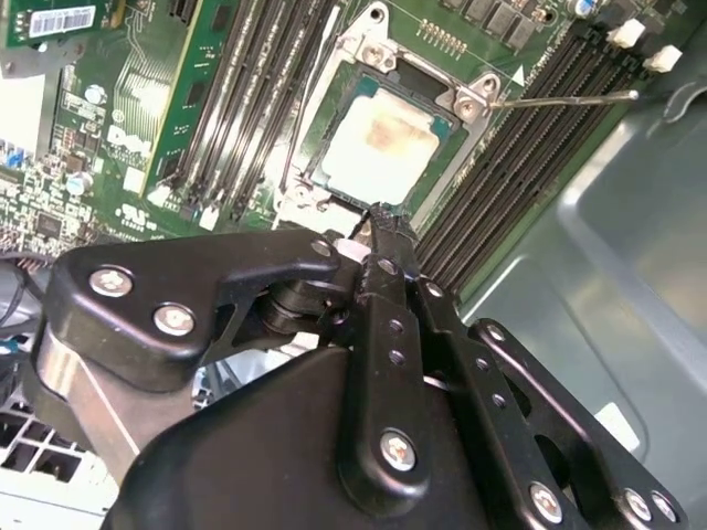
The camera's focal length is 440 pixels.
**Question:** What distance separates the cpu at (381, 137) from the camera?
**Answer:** 192 mm

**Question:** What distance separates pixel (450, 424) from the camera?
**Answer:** 82 mm

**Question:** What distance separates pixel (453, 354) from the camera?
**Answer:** 95 mm

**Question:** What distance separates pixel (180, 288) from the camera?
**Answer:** 76 mm

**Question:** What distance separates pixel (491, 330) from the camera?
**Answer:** 119 mm

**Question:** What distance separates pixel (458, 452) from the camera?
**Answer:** 77 mm

